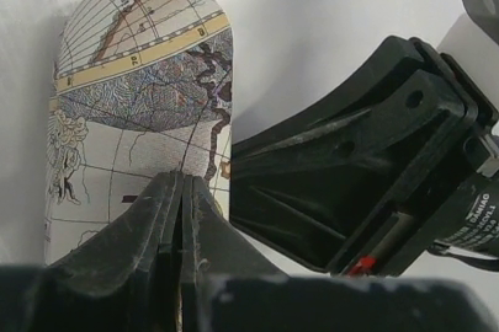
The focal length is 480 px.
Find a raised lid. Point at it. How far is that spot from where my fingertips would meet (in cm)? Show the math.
Where the fingertips would meet: pixel (182, 182), depth ≈ 15.0 cm
Raised lid: pixel (137, 76), depth ≈ 15.6 cm
Ahead = object depth − fingertip depth = 15.6 − 15.0 = 0.6 cm
Right of the fingertips ≈ -1.5 cm
Down from the fingertips ≈ -3.3 cm
Straight-line distance = √(ahead² + right² + down²) = √(0.6² + (-1.5)² + (-3.3)²) = 3.7 cm
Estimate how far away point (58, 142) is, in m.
0.164
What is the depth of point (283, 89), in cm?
28.4
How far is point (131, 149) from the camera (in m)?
0.154
